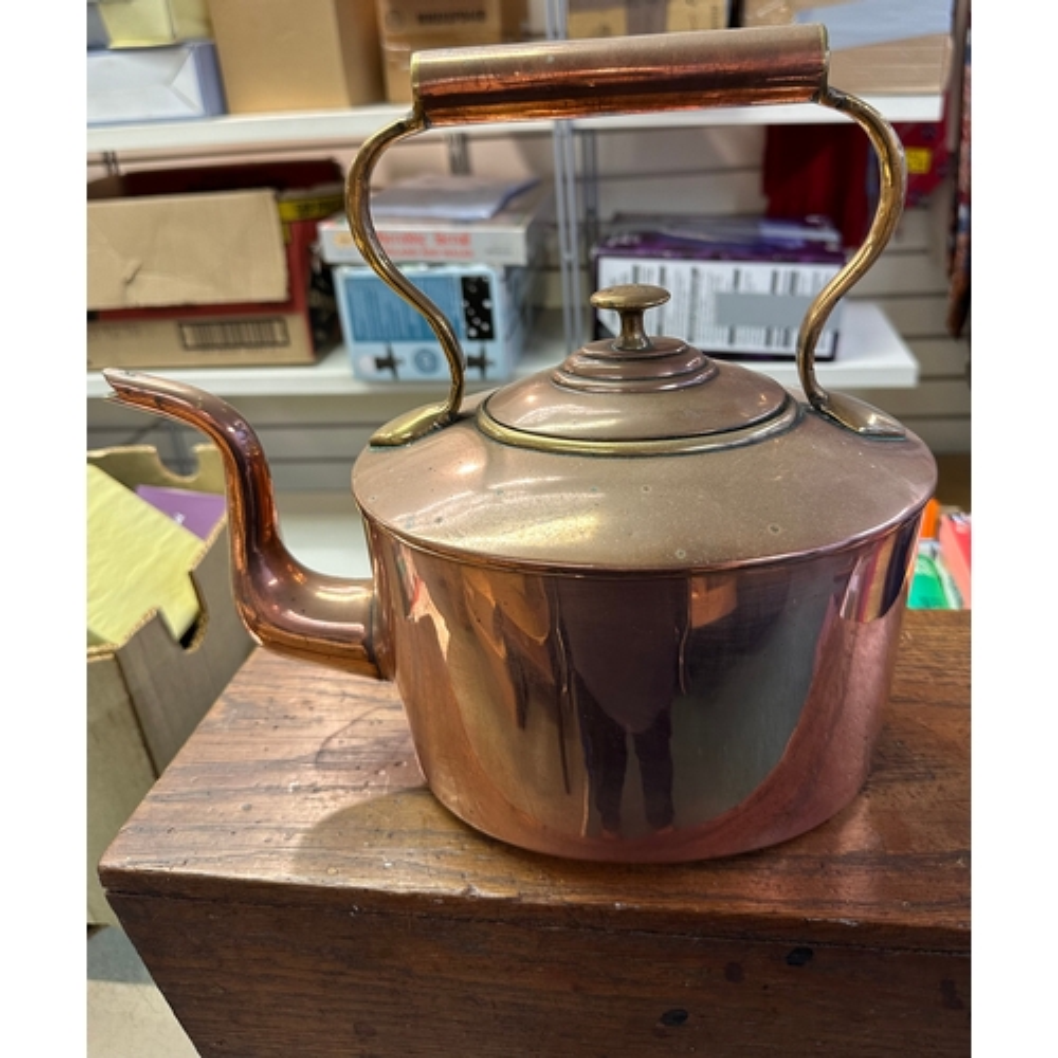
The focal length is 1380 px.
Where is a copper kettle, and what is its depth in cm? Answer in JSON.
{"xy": [614, 527], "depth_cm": 45.2}
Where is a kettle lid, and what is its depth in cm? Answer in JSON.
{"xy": [635, 394], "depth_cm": 49.7}
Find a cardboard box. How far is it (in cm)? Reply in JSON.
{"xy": [155, 673], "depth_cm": 76.1}
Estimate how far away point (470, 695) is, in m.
0.498
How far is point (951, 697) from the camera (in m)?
0.612
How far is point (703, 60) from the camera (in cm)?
46.4
